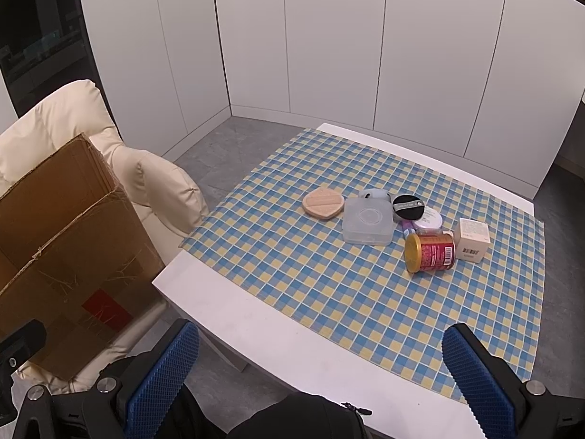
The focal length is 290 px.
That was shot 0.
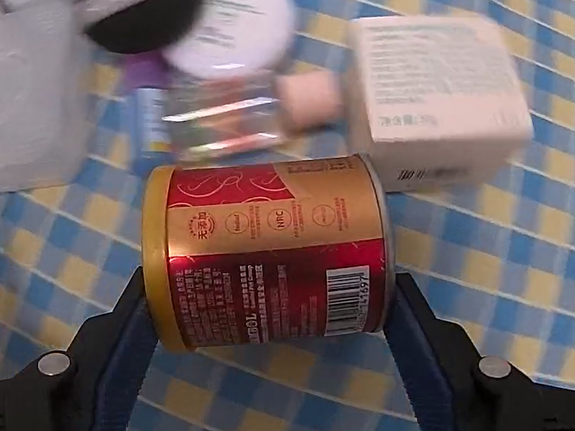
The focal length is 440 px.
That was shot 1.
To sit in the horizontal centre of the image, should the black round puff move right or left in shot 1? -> right
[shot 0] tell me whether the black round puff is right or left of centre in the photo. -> right
